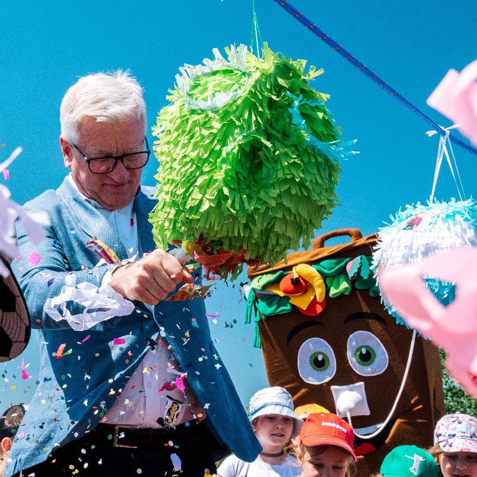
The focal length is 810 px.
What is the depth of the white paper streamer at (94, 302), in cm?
192.1
